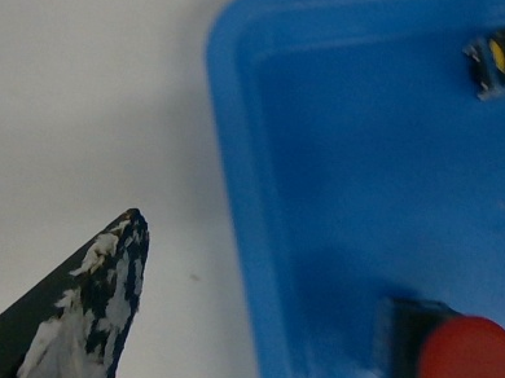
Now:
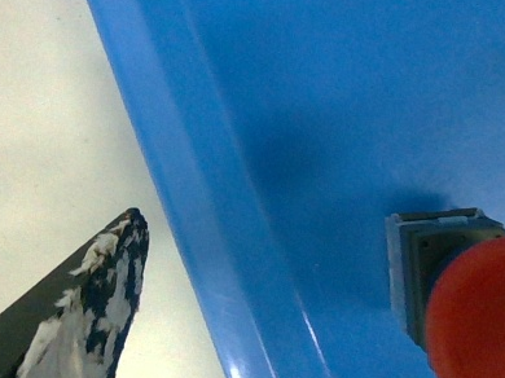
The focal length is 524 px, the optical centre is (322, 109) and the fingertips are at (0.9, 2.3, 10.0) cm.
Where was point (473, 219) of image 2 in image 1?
[443, 307]
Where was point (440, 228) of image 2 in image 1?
[422, 310]
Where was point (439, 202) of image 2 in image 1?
[417, 294]
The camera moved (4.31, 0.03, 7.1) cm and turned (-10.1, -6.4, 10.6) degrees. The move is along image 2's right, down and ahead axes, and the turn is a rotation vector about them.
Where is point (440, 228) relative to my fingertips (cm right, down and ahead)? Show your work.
In image 1: (422, 310)
Lens distortion: small
With the camera's turn undone = (422, 310) rotated by (10.1, 6.4, -10.6) degrees = (505, 188)
Shift in x = 505 − 440 = 65 px
Pixels from centre = 505 − 322 = 183 px
Depth = (focal length × move right − pixels from centre × move ahead) / shift = (524 × 4.31 − 183 × 7.1) / 65 = (2258.44 − 1299.3) / 65 = 959.14 / 65 = 14.8 cm
Right of the camera = (x − centre x) × depth / focal length = (440 − 322) × 14.8 / 524 = 3.3 cm
Down from the camera = (y − centre y) × depth / focal length = (228 − 109) × 14.8 / 524 = 3.4 cm
From the fingertips = (right, down, depth) − fingertips = (3.3, 3.4, 14.8) − (0.9, 2.3, 10.0) = (2.4, 1.1, 4.8) cm
Between the fingers? no
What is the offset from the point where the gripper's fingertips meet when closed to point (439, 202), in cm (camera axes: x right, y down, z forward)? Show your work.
In image 1: (417, 294)
Lens distortion: small
With the camera's turn undone = (417, 294) rotated by (10.1, 6.4, -10.6) degrees = (497, 174)
Shift in x = 497 − 439 = 58 px
Pixels from centre = 497 − 322 = 175 px
Depth = (focal length × move right − pixels from centre × move ahead) / shift = (524 × 4.31 − 175 × 7.1) / 58 = (2258.44 − 1242.5) / 58 = 1015.94 / 58 = 17.5 cm
Right of the camera = (x − centre x) × depth / focal length = (439 − 322) × 17.5 / 524 = 3.9 cm
Down from the camera = (y − centre y) × depth / focal length = (202 − 109) × 17.5 / 524 = 3.1 cm
From the fingertips = (right, down, depth) − fingertips = (3.9, 3.1, 17.5) − (0.9, 2.3, 10.0) = (3.0, 0.8, 7.5) cm
Between the fingers? no
